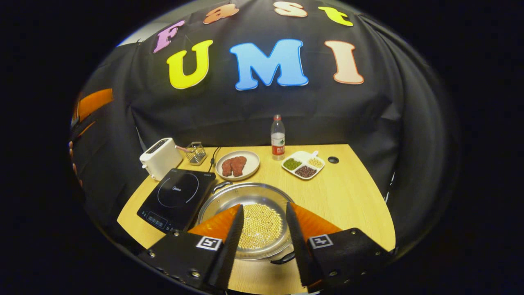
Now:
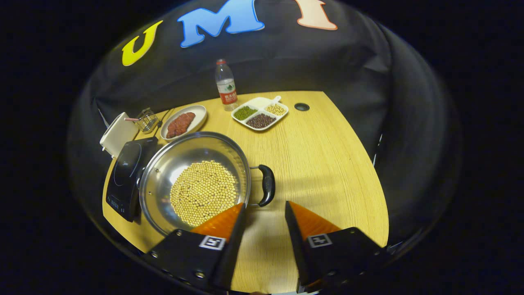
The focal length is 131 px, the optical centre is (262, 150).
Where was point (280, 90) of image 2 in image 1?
[316, 143]
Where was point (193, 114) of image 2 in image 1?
[245, 159]
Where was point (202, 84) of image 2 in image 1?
[252, 130]
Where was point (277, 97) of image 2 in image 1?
[315, 152]
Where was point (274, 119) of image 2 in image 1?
[315, 170]
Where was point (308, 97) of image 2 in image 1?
[337, 150]
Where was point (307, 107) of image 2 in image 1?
[337, 160]
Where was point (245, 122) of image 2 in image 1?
[294, 172]
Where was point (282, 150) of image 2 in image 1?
[322, 195]
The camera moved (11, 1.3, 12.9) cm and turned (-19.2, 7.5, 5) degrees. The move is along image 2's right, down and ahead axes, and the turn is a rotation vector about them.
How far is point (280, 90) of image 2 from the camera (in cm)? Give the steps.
Match in image 1: (316, 143)
Lens distortion: too large to triangulate
Depth ≈ 52.5 cm
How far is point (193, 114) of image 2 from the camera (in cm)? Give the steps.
Match in image 1: (245, 159)
Lens distortion: too large to triangulate
Depth ≈ 46.3 cm
